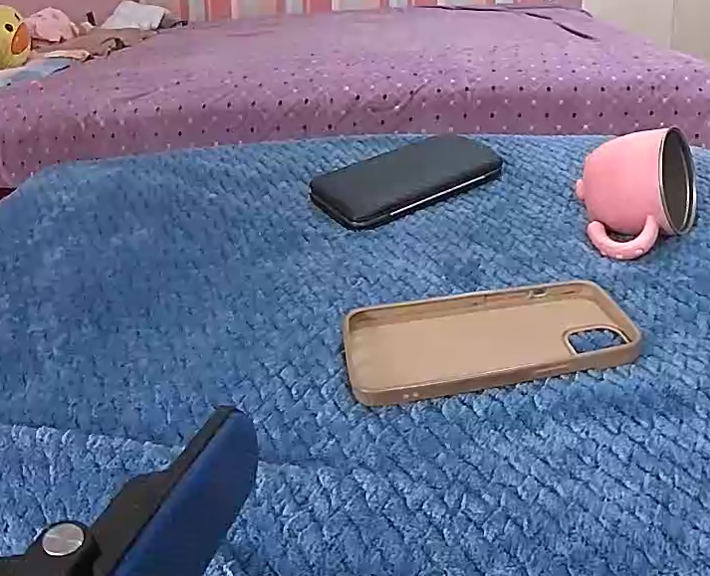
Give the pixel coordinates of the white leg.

White leg not visible

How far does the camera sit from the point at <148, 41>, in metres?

2.208m

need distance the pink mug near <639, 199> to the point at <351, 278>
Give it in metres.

0.198m

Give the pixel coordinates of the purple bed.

<326, 85>

